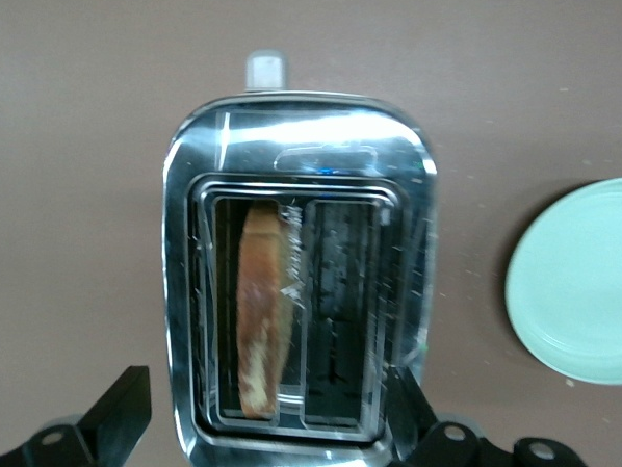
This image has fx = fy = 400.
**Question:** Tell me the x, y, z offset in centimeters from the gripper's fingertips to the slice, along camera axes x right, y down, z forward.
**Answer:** (-0.5, -2.2, 1.7)

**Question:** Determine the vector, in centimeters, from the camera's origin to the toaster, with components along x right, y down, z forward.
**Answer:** (0.4, -4.6, 20.4)

